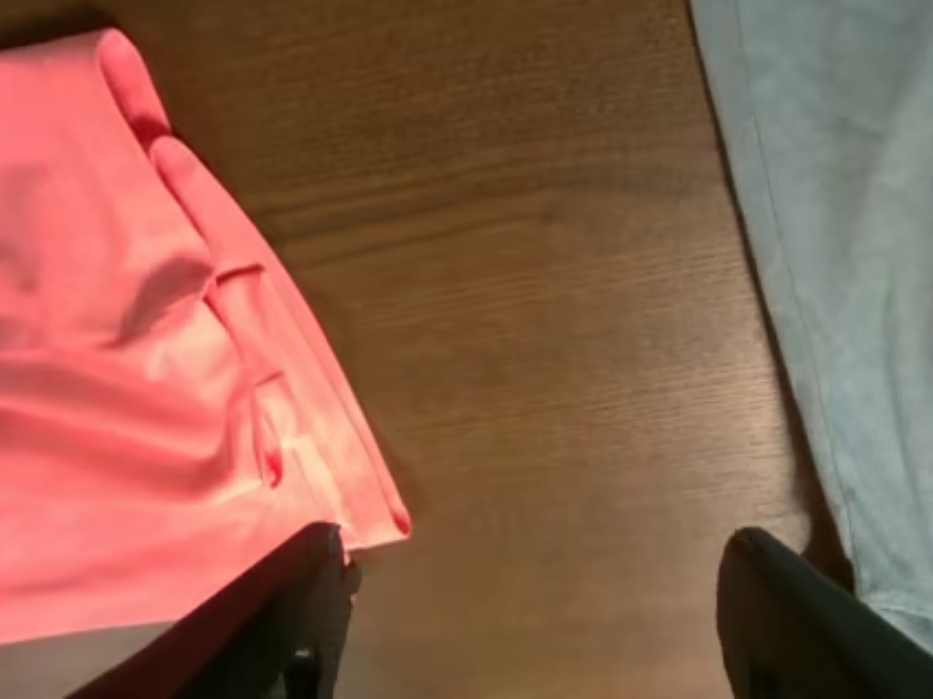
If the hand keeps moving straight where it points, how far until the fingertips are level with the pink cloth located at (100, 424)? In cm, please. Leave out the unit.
12.7
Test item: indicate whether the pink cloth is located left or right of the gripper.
left
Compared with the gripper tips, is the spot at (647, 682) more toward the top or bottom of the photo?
bottom
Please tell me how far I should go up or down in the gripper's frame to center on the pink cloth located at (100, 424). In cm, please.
down 6.6
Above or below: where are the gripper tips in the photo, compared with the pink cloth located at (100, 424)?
below
